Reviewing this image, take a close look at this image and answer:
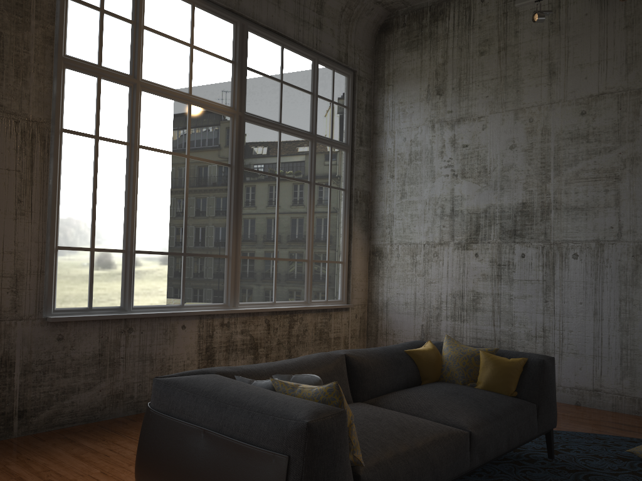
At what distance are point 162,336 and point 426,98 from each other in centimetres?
479

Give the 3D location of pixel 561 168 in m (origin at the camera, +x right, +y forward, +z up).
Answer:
(2.82, 6.51, 1.05)

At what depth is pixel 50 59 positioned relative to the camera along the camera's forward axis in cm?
473

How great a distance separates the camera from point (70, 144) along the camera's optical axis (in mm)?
4937

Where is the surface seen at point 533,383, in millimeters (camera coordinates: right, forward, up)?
(1594, 4174, -941)

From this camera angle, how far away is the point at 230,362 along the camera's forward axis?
20.5 feet

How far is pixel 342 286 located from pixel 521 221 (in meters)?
2.56

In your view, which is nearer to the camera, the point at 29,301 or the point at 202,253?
the point at 29,301

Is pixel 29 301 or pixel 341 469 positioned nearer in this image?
pixel 341 469

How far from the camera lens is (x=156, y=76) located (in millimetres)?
5594

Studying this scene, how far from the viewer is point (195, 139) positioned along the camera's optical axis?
5.96 m

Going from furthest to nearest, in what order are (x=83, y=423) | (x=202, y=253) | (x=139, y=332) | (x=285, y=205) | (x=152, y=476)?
1. (x=285, y=205)
2. (x=202, y=253)
3. (x=139, y=332)
4. (x=83, y=423)
5. (x=152, y=476)

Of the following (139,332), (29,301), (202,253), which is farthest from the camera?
(202,253)

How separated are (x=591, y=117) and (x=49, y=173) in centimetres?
569

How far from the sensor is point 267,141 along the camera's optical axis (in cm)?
677

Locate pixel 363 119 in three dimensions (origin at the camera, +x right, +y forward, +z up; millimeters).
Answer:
(630, 8154, 2043)

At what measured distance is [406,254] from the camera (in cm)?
783

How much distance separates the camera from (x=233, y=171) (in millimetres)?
6331

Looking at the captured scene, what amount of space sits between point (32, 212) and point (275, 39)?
368 cm

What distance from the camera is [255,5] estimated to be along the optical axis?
6508 millimetres

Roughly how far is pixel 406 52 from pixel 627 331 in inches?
186

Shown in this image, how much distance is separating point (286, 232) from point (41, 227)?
304 centimetres

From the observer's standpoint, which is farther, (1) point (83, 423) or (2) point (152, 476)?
(1) point (83, 423)
